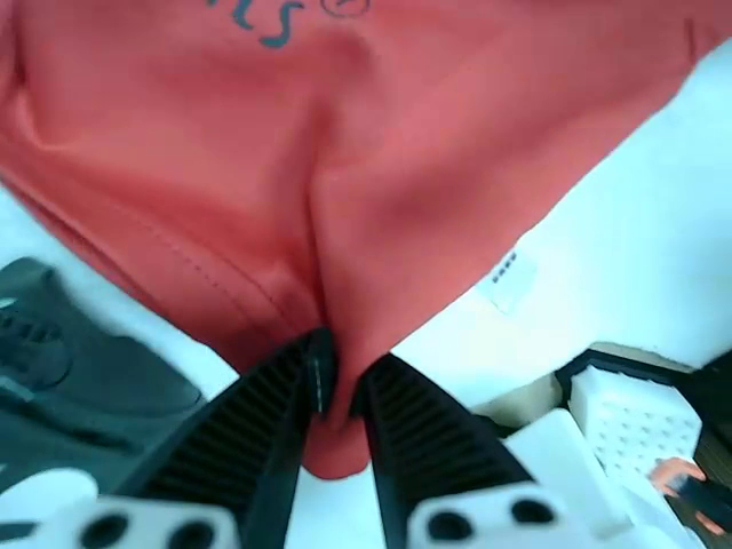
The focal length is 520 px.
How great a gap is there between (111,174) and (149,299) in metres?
0.037

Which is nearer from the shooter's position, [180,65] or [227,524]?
[227,524]

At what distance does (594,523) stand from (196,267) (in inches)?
5.54

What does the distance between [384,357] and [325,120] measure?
0.069 meters

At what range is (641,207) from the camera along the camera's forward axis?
0.180m

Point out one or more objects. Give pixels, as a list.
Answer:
- red shirt (378, 150)

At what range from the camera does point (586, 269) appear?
191 millimetres

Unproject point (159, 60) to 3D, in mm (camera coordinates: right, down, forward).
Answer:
(-54, -56, 136)

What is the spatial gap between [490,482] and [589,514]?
9.9cm

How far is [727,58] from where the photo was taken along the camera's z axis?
156 mm

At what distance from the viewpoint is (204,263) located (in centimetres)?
14.9

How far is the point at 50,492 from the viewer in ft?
0.576

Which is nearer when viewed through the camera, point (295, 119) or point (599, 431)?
point (295, 119)

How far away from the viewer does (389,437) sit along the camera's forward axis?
96 mm

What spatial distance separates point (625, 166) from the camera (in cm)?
17.2

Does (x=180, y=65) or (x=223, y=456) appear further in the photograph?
(x=180, y=65)

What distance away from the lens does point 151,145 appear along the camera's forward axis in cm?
14.0

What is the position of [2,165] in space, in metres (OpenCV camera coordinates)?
(-0.096, -0.029, 0.136)
